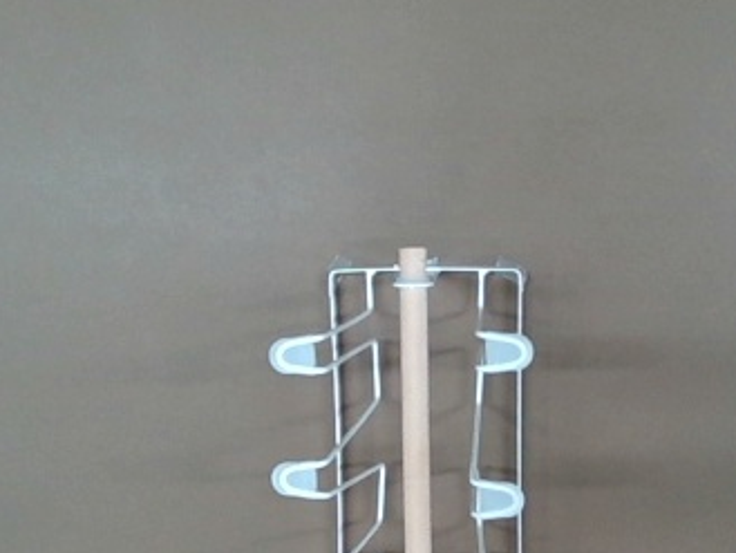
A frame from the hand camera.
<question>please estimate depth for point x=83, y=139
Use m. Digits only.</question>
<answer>0.631</answer>
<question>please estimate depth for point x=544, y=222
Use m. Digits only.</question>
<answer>0.596</answer>
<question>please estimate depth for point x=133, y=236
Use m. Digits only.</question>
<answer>0.629</answer>
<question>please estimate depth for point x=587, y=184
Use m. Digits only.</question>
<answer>0.592</answer>
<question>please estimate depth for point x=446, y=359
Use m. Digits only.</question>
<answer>0.604</answer>
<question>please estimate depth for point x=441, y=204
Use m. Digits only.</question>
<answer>0.604</answer>
